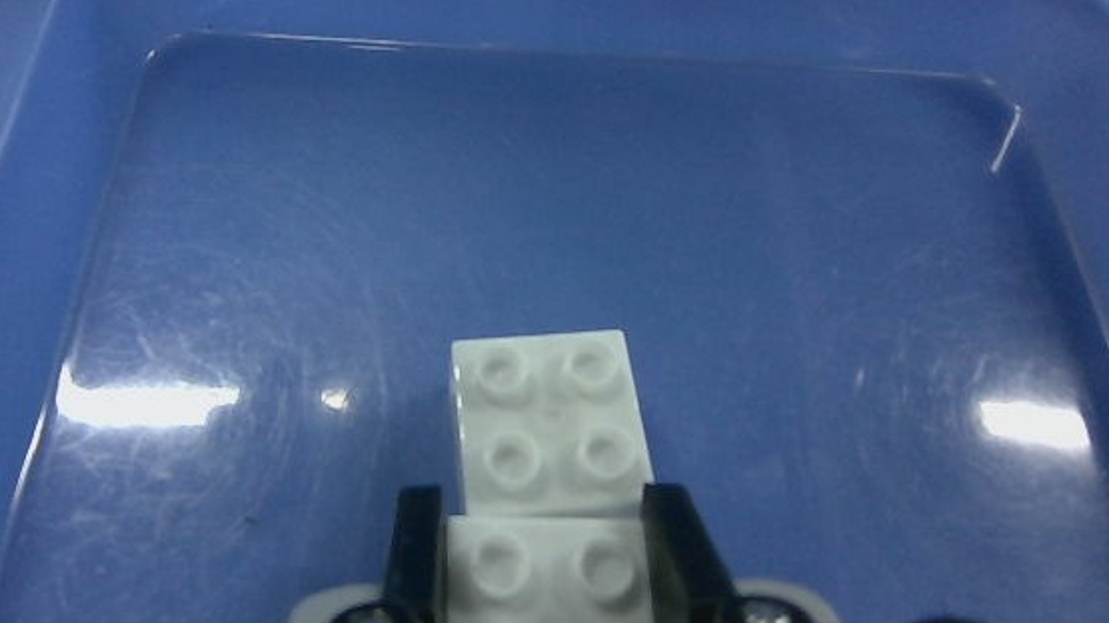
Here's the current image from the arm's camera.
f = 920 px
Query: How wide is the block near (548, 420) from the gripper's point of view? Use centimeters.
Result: ~3.2 cm.
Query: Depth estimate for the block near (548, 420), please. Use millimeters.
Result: ~158 mm.
